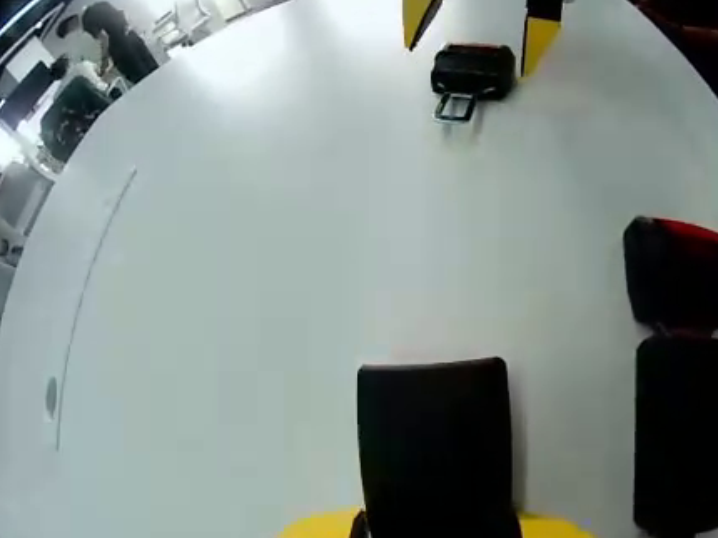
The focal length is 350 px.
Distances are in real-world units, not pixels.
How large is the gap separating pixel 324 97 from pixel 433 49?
0.10 m

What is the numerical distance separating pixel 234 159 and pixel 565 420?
0.27 m

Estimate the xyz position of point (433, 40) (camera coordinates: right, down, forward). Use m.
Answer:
(0.050, -0.203, 0.259)

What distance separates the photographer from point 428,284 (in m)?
0.15

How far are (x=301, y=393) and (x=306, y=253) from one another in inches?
2.81

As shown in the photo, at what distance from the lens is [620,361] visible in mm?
112

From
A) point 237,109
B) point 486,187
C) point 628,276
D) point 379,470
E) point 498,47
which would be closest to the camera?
point 379,470

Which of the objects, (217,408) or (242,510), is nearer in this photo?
(242,510)

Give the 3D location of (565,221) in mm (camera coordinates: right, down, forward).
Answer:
(96, -27, 148)

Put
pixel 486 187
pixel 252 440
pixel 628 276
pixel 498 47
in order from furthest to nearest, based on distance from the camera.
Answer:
1. pixel 498 47
2. pixel 486 187
3. pixel 252 440
4. pixel 628 276

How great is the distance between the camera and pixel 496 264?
14.9cm

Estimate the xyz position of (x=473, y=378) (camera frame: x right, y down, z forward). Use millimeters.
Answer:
(33, 32, 96)

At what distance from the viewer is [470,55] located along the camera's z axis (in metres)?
0.20

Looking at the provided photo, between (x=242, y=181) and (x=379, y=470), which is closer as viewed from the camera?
(x=379, y=470)

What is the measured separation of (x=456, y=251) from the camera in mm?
158

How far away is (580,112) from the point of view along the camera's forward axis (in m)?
0.18

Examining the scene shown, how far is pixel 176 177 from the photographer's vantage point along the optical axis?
275 mm

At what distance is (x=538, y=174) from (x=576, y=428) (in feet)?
0.42

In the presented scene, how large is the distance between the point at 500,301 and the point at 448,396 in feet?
0.20

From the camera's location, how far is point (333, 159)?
212 millimetres

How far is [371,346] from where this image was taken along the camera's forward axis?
15.0 centimetres

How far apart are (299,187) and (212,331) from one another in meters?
0.10
